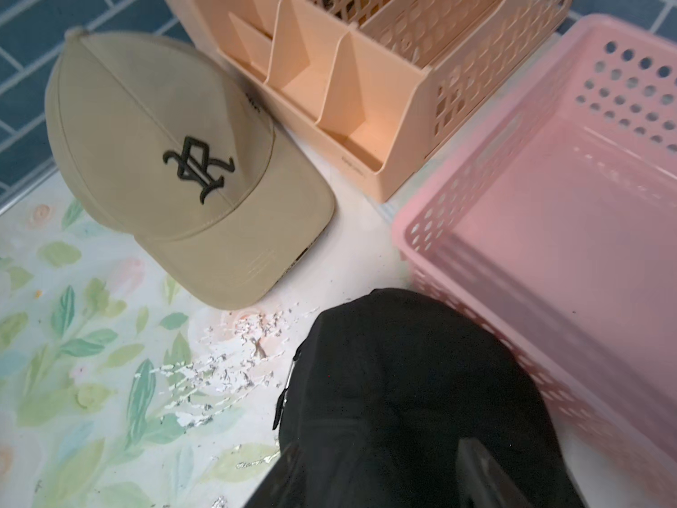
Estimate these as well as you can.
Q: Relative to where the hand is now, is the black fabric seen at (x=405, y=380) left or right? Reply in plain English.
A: To grasp the black fabric seen at (x=405, y=380), the jaws have to slide right.
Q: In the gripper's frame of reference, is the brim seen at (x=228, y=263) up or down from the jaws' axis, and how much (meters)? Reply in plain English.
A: The up/down move of the end effector in its own frame that lines it up with the brim seen at (x=228, y=263) is 0.024 meters down.
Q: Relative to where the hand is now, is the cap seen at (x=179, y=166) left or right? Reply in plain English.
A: To grasp the cap seen at (x=179, y=166), the jaws have to slide left.
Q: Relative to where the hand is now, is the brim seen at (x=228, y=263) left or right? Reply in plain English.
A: To grasp the brim seen at (x=228, y=263), the jaws have to slide left.
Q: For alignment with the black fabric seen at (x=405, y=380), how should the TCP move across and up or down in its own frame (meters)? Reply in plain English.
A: To center the black fabric seen at (x=405, y=380) on the tool axis, the gripper moves 0.014 meters right and 0.024 meters down.
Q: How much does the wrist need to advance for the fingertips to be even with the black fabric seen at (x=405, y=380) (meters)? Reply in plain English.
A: The forward distance from the fingertips along the approach axis to the black fabric seen at (x=405, y=380) is 0.055 meters.
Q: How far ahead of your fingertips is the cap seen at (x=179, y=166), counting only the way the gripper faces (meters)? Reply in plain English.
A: Measured along the approach axis, the fingertips are short of the cap seen at (x=179, y=166) by 0.195 meters.
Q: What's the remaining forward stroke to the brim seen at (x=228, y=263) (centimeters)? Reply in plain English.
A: Measured along the approach axis, the fingertips are short of the brim seen at (x=228, y=263) by 19.1 centimeters.
